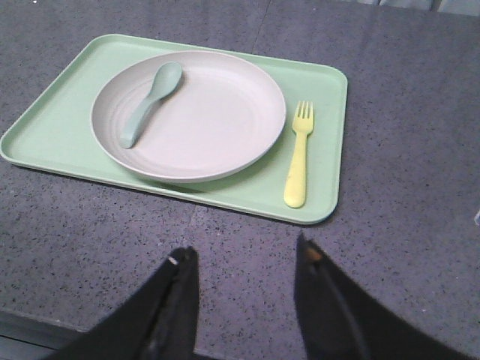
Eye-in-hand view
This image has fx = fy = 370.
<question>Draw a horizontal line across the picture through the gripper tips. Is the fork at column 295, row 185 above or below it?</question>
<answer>Above</answer>
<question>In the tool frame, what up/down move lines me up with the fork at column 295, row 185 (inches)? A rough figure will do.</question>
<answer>Down: 3 inches</answer>
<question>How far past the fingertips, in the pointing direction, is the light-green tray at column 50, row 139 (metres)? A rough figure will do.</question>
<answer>Approximately 0.32 metres</answer>
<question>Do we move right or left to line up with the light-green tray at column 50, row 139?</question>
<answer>Left</answer>
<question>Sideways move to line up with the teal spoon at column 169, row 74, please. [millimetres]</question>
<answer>Left: 97 millimetres</answer>
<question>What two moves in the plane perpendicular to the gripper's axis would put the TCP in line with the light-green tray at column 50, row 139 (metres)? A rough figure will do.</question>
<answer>Left: 0.22 metres, then down: 0.05 metres</answer>
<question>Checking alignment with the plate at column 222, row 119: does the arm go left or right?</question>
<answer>Left</answer>
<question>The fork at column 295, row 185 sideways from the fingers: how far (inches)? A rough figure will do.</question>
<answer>Right: 2 inches</answer>
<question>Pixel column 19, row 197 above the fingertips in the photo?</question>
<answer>Yes</answer>
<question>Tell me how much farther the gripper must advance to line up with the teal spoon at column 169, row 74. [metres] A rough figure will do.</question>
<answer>Approximately 0.40 metres</answer>
